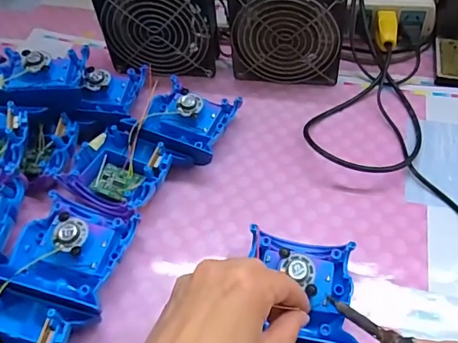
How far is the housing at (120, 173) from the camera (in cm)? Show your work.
Edges: (149, 142), (101, 214)
True size ≈ 7.9 cm
Size in the image = √((149 − 101)² + (214 − 142)²) = 87 px
Focal length ≈ 450 px
Distance = focal length × true size / size in the image = 450 × 7.9 / 87 = 40.9 cm
